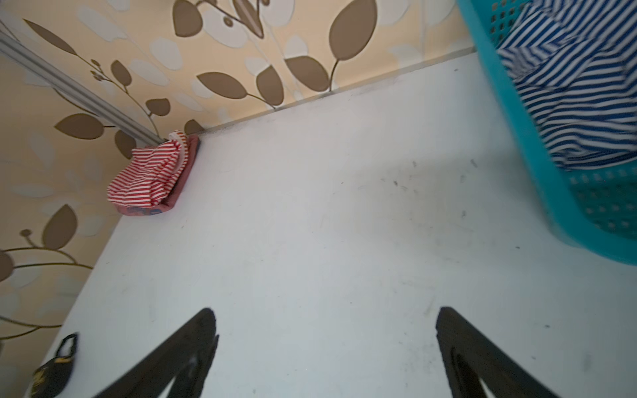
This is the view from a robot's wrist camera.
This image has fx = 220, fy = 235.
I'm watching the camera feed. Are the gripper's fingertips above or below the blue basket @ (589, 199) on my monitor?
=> Below
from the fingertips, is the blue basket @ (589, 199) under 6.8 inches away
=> No
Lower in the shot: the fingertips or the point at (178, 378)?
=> The point at (178, 378)
